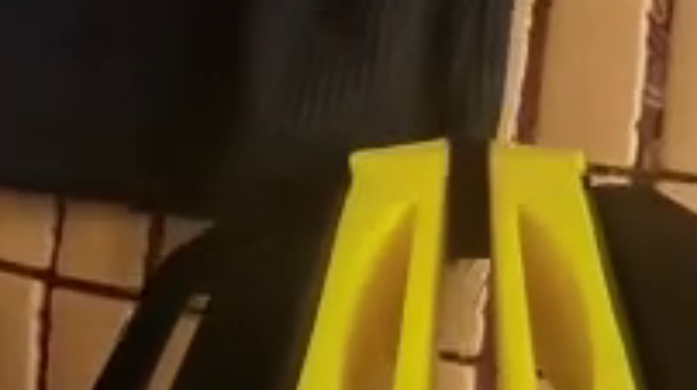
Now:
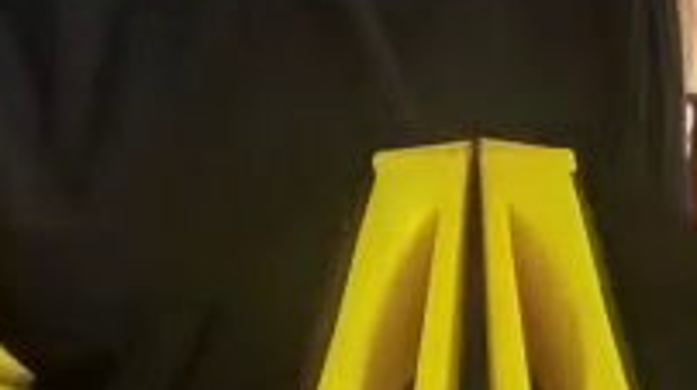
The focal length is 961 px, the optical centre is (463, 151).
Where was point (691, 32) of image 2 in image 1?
out of view
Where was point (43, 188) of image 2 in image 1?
out of view
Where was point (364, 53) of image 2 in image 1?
out of view
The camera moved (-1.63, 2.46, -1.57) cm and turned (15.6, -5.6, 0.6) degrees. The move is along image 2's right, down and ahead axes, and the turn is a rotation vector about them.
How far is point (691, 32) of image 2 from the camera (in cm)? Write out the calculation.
In image 1: out of view, so can't triangulate
Estimated depth: about 20.2 cm
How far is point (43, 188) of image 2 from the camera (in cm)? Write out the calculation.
In image 1: out of view, so can't triangulate
Estimated depth: about 21.7 cm
